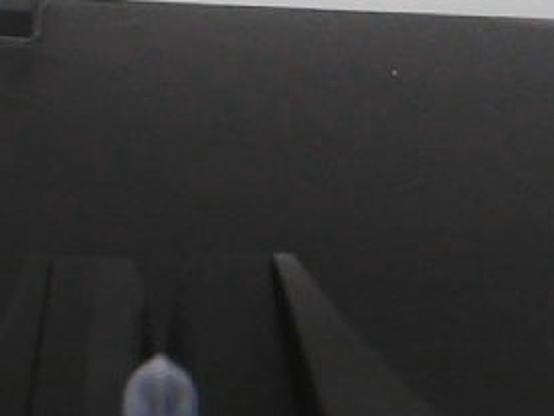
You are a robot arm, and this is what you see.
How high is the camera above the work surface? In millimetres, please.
317mm
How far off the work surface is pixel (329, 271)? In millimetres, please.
0mm
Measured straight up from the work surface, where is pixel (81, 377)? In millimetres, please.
252mm
